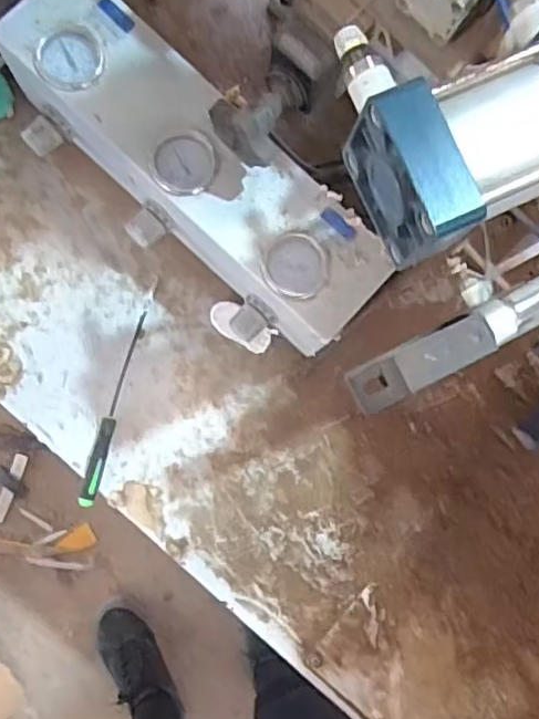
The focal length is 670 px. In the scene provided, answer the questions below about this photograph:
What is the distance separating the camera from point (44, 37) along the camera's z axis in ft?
1.88

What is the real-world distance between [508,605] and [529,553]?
0.06 meters

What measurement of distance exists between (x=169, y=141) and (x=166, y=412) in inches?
10.31

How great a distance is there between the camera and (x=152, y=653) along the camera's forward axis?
3.892ft

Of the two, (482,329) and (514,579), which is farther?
(514,579)

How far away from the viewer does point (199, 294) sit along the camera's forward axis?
0.69 metres

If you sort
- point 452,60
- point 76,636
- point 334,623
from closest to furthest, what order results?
1. point 452,60
2. point 334,623
3. point 76,636

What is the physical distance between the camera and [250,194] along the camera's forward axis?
0.58m

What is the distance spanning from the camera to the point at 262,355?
690 millimetres

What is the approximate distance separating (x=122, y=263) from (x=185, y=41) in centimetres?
24.6

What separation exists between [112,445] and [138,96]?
1.066 ft

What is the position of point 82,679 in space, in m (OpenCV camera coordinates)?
(-0.343, 0.589, 1.241)

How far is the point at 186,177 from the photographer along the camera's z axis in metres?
0.58

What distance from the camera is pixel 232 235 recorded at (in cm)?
57.7

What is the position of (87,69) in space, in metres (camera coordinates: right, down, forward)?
(-0.156, -0.250, 0.584)

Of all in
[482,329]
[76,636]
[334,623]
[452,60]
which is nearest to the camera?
[482,329]

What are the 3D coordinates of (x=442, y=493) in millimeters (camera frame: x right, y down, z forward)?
(179, 140, 687)

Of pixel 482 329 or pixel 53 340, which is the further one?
pixel 53 340

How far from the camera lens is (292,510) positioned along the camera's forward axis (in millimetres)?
679

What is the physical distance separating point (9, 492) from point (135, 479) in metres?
0.69

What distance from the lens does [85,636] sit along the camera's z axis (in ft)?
4.08

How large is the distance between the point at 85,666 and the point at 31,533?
0.862 ft

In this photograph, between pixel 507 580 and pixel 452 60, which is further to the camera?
pixel 507 580
